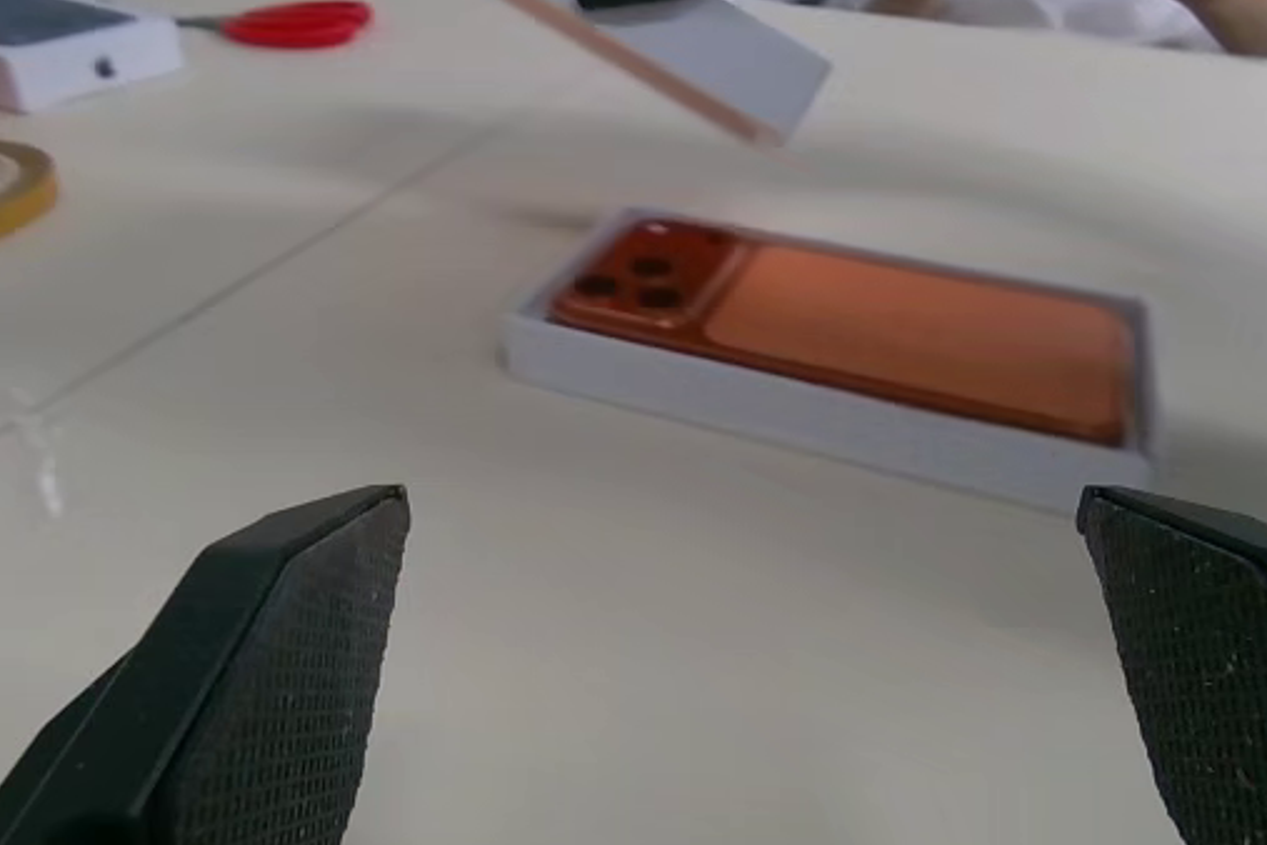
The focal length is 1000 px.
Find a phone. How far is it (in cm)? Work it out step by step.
Position in the image: (968, 346)
Opposite edges: (583, 268), (1132, 378)
Size in the image = √((1132 - 583)² + (378 - 268)²) = 560 px
Physical size ≈ 15.3 cm
Depth = focal length × physical size / size in the image = 1000 × 15.3 / 560 = 27.3 cm
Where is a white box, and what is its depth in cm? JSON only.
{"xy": [1008, 463], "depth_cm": 24.1}
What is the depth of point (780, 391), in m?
0.25
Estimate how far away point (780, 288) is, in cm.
28.9
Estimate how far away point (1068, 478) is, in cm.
23.7
